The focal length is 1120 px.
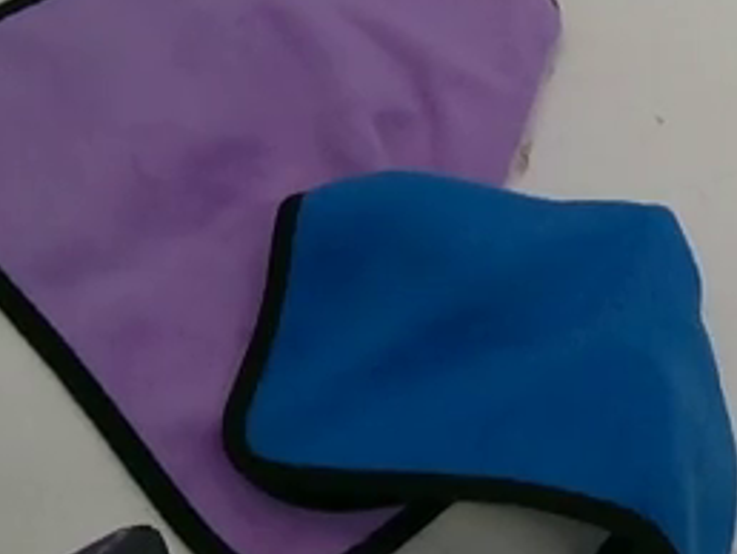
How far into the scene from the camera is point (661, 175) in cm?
47.8

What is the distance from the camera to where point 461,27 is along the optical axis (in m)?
0.501

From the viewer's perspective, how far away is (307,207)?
417mm

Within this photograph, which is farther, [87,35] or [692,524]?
[87,35]

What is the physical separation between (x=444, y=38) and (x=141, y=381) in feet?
0.651

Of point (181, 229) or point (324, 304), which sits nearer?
point (324, 304)

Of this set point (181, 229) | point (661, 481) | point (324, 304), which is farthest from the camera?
point (181, 229)

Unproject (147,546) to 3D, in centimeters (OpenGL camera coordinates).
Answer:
(-2.8, -3.5, -14.7)

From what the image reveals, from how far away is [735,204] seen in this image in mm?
473

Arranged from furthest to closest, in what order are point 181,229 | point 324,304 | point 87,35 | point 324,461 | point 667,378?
point 87,35, point 181,229, point 324,304, point 324,461, point 667,378

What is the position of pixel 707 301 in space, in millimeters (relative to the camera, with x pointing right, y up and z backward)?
(140, -10, -448)

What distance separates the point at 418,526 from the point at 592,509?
0.271 ft

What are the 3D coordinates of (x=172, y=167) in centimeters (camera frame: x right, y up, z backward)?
(-7.5, 4.2, -46.0)

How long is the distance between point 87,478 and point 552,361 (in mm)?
167

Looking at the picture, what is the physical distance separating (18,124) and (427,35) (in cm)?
17.0

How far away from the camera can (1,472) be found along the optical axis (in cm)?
40.2

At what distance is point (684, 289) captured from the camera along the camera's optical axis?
39.0cm

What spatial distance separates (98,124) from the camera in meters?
0.470

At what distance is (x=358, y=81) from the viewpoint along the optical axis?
1.561 ft

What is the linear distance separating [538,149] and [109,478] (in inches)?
8.67

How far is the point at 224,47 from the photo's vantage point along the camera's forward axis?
19.16 inches

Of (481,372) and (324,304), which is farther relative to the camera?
(324,304)
